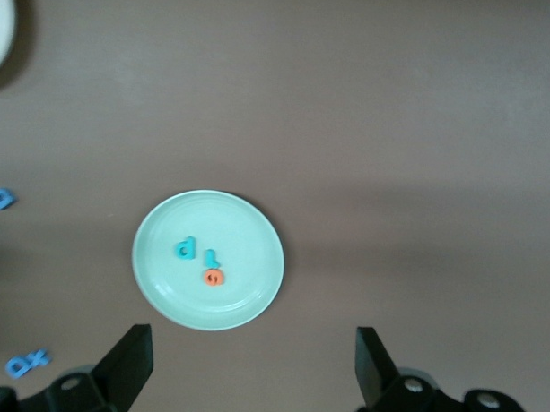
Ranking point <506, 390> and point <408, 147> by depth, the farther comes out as point <506, 390>.
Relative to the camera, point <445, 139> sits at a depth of 443 millimetres.
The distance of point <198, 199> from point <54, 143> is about 202 millimetres.
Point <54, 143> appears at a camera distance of 454 millimetres.
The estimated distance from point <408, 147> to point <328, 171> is 107 millimetres.
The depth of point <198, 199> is 456 millimetres.
